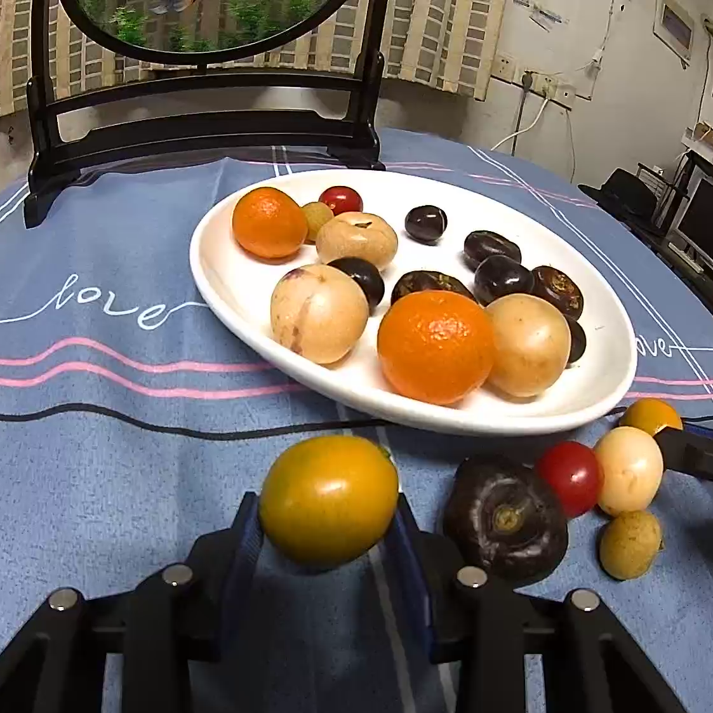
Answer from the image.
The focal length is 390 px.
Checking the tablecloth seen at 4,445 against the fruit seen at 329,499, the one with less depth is the fruit.
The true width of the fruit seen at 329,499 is 3.7 centimeters.
